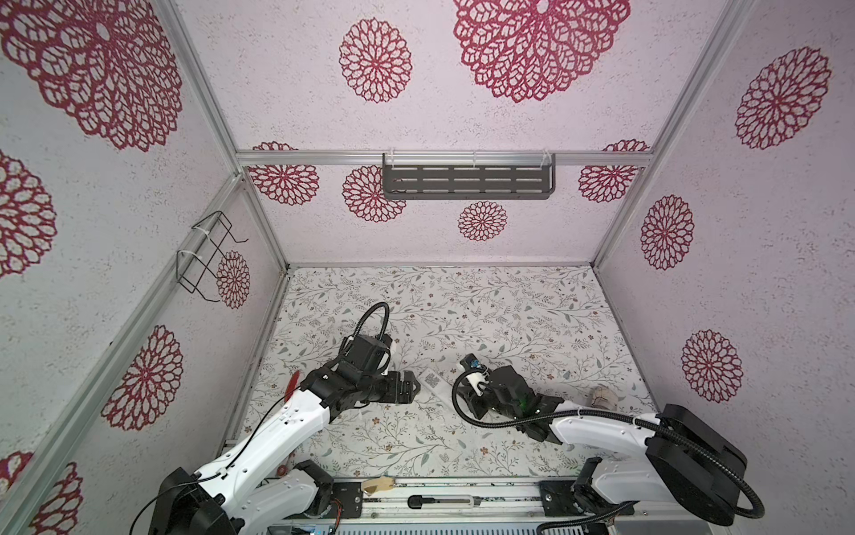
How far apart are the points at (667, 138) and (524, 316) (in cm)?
62.2
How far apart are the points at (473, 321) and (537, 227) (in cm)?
41.2
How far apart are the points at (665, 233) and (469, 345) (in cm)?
64.4
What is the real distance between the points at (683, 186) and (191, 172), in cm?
123.9
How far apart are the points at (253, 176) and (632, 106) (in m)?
1.072
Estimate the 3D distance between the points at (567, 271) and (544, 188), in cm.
39.3
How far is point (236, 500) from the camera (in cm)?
41.9
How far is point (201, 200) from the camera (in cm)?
83.9
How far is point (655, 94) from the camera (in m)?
0.844
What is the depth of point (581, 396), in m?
0.915
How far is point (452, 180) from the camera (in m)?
0.954
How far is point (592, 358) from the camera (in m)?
0.991
